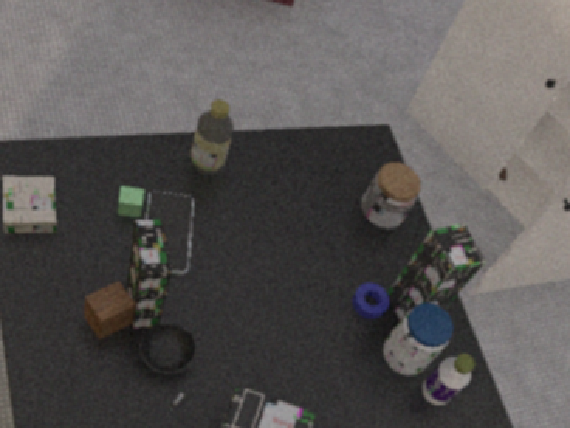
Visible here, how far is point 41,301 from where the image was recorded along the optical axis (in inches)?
47.57

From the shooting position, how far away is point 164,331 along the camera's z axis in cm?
121.1

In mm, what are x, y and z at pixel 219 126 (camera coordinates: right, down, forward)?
(-105, -142, 1323)

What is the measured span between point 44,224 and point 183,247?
21.2cm

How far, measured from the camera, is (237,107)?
8.082 ft

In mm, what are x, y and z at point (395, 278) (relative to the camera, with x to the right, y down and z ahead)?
(198, 115, 1383)

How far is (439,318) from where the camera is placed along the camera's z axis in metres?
1.21

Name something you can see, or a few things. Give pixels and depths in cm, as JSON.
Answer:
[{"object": "bottle", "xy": [212, 138], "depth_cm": 133.2}, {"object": "box", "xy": [28, 205], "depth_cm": 126.2}]

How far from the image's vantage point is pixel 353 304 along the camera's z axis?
4.354 feet

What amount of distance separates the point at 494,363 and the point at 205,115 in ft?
4.08

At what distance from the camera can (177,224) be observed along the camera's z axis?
4.365 ft

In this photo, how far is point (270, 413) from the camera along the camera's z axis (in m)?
1.11

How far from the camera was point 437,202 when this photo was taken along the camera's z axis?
8.025ft
